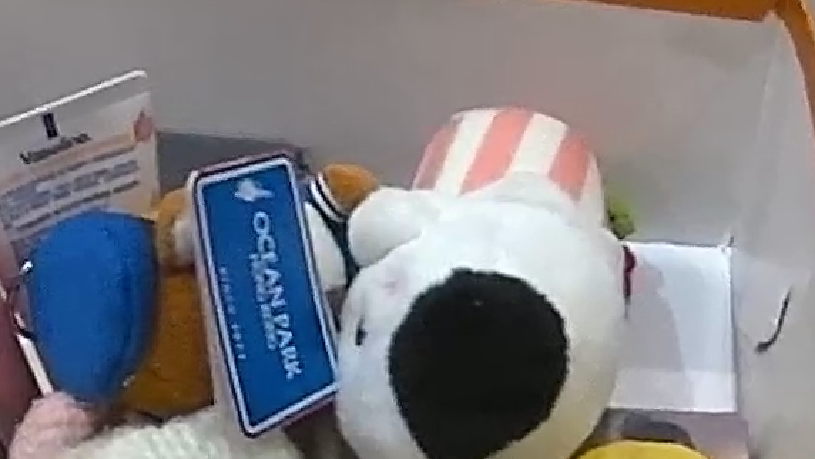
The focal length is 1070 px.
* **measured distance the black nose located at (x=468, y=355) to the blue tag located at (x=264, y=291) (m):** 0.05
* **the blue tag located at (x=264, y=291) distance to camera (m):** 0.24
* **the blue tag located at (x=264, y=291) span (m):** 0.06
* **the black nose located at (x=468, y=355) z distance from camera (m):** 0.22
